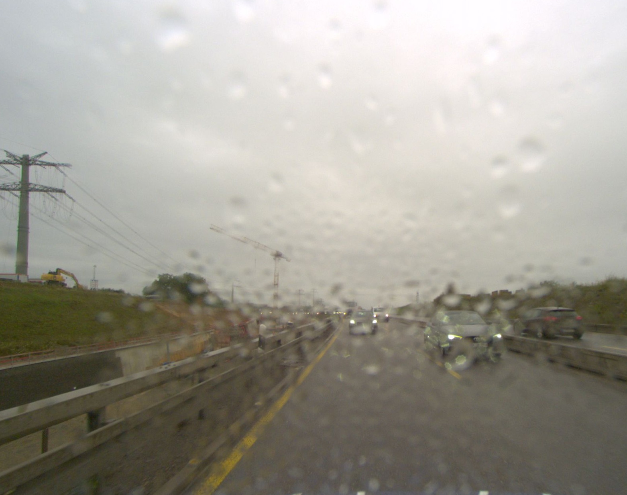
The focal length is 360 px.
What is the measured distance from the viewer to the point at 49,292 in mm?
70099

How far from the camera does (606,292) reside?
29.5 meters

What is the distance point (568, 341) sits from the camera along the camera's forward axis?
12340mm

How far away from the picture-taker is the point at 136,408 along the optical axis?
11.4 feet

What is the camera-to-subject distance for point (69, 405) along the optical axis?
1851 inches

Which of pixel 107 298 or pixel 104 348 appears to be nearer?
pixel 104 348

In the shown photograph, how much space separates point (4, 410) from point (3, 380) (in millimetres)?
3222

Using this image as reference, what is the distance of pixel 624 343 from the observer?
12.7 meters

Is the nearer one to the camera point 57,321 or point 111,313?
point 57,321

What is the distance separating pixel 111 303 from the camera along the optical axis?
267 ft

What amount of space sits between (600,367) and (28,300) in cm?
7540

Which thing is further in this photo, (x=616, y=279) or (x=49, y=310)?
(x=49, y=310)

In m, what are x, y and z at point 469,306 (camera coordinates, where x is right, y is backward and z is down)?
(26.72, -57.35, 9.70)

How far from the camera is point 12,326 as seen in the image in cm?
5382

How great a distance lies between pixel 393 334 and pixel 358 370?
43.3 ft

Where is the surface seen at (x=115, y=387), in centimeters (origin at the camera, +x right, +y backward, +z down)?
(-2897, -5605, 2120)

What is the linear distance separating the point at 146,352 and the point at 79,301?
15862 mm

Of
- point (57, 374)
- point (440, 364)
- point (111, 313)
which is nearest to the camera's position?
point (440, 364)

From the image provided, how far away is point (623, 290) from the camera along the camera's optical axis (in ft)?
90.6

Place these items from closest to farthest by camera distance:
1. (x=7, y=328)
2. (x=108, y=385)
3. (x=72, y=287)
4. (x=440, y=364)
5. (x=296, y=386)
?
(x=296, y=386), (x=440, y=364), (x=7, y=328), (x=108, y=385), (x=72, y=287)

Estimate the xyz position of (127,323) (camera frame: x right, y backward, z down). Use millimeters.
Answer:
(-35893, -76313, 15621)

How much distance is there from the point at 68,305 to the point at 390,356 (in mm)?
72696

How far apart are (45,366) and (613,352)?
190ft
